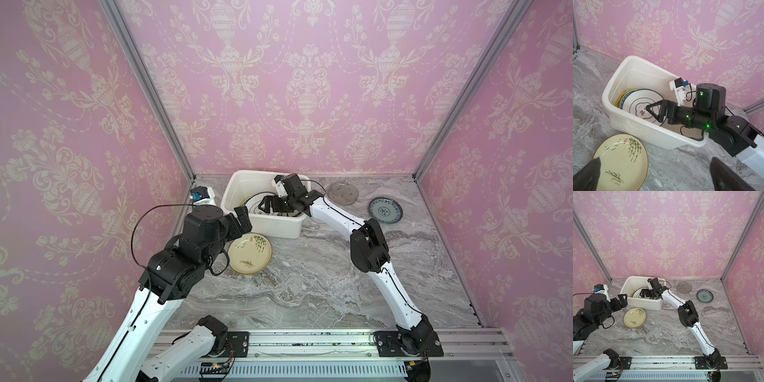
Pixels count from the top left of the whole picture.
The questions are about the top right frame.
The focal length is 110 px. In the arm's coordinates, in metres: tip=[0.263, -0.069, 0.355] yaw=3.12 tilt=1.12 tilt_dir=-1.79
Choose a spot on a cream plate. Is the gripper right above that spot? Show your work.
Cream plate: pixel (621, 166)
Spot straight below the gripper: (612, 180)
Offset right in the picture ~ 0.019 m
Offset up in the picture ~ 0.036 m
Picture right, in the arm's axes = (cos(yaw), sin(yaw)) = (cos(3.12), sin(3.12)) = (-1.000, 0.022)
Picture up, in the arm's axes = (-sin(yaw), cos(yaw)) = (-0.022, -1.000)
Move = offset right * picture right + offset up * picture up = 0.019 * (-1.000, 0.022) + 0.036 * (-0.022, -1.000) = (-0.020, -0.036) m
Target = tip + move = (0.263, -0.069) + (-0.020, -0.036) = (0.243, -0.105) m
Length of the move = sqrt((-0.020)**2 + (-0.036)**2) = 0.041 m
Lined up (within 0.02 m)? 0.041 >= 0.02, so no
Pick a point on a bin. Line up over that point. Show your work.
Bin: pixel (610, 108)
Spot straight below the gripper: (612, 180)
Offset right in the picture ~ -0.049 m
Offset up in the picture ~ 0.135 m
Picture right, in the arm's axes = (cos(yaw), sin(yaw)) = (cos(3.12), sin(3.12)) = (-1.000, 0.022)
Picture up, in the arm's axes = (-sin(yaw), cos(yaw)) = (-0.022, -1.000)
Move = offset right * picture right + offset up * picture up = -0.049 * (-1.000, 0.022) + 0.135 * (-0.022, -1.000) = (0.046, -0.136) m
Target = tip + move = (0.263, -0.069) + (0.046, -0.136) = (0.309, -0.205) m
Length of the move = sqrt(0.046**2 + (-0.136)**2) = 0.144 m
Already lined up (within 0.02 m)? 0.144 >= 0.02, so no
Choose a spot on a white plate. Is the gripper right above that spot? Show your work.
White plate: pixel (634, 103)
Spot straight below the gripper: (612, 180)
Offset right in the picture ~ 0.036 m
Offset up in the picture ~ 0.249 m
Picture right, in the arm's axes = (cos(yaw), sin(yaw)) = (cos(3.12), sin(3.12)) = (-1.000, 0.022)
Picture up, in the arm's axes = (-sin(yaw), cos(yaw)) = (-0.022, -1.000)
Move = offset right * picture right + offset up * picture up = 0.036 * (-1.000, 0.022) + 0.249 * (-0.022, -1.000) = (-0.041, -0.248) m
Target = tip + move = (0.263, -0.069) + (-0.041, -0.248) = (0.222, -0.317) m
Length of the move = sqrt((-0.041)**2 + (-0.248)**2) = 0.251 m
Lined up (within 0.02 m)? 0.251 >= 0.02, so no
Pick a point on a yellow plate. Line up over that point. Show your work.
Yellow plate: pixel (621, 97)
Spot straight below the gripper: (612, 180)
Offset right in the picture ~ -0.025 m, ignoring height (the point only appears right of the landing spot because of the viewpoint)
Offset up in the picture ~ 0.260 m
Picture right, in the arm's axes = (cos(yaw), sin(yaw)) = (cos(3.12), sin(3.12)) = (-1.000, 0.022)
Picture up, in the arm's axes = (-sin(yaw), cos(yaw)) = (-0.022, -1.000)
Move = offset right * picture right + offset up * picture up = -0.025 * (-1.000, 0.022) + 0.260 * (-0.022, -1.000) = (0.019, -0.261) m
Target = tip + move = (0.263, -0.069) + (0.019, -0.261) = (0.282, -0.330) m
Length of the move = sqrt(0.019**2 + (-0.261)**2) = 0.262 m
Already lined up (within 0.02 m)? 0.262 >= 0.02, so no
